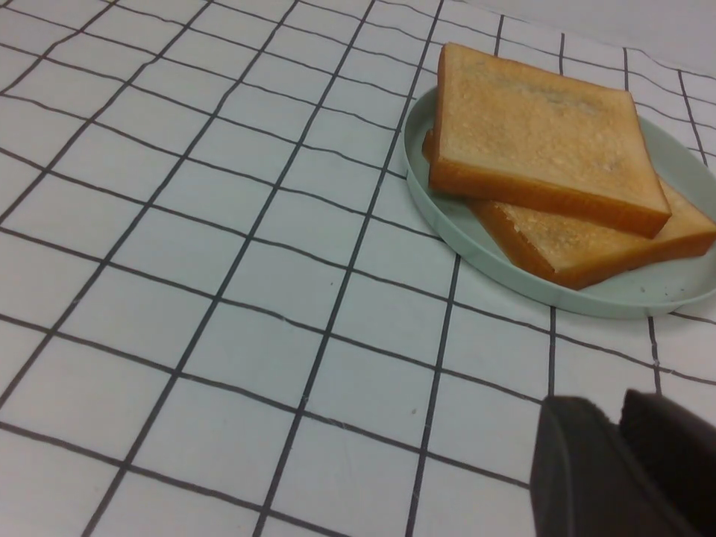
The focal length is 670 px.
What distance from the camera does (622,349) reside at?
299 millimetres

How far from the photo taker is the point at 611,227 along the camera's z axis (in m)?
0.323

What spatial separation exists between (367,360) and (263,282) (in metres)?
0.055

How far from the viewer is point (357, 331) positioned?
270mm

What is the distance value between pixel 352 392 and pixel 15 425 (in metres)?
0.113

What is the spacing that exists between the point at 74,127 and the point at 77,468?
17.7 centimetres

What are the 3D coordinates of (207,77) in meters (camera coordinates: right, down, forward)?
(-0.083, -0.105, 0.373)

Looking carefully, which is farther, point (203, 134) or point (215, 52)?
point (215, 52)

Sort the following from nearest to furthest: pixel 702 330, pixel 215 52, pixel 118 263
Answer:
1. pixel 118 263
2. pixel 702 330
3. pixel 215 52

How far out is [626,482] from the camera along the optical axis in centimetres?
9.1

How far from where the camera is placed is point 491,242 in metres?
0.322

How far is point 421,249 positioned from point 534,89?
125mm

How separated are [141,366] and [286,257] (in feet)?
0.266

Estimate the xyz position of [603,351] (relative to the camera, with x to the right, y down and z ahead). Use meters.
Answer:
(0.107, 0.036, 0.296)

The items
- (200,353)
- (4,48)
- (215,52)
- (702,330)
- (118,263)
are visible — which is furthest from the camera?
(215,52)

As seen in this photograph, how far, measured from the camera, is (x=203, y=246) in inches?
11.15

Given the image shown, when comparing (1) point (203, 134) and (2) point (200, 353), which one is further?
(1) point (203, 134)

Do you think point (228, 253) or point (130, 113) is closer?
point (228, 253)

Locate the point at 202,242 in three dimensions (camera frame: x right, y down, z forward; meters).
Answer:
(-0.066, -0.011, 0.285)

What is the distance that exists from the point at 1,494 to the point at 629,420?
17.7 centimetres

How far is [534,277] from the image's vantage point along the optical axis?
0.972 feet

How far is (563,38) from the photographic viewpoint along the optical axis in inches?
20.24

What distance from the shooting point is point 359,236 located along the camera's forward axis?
1.021 ft
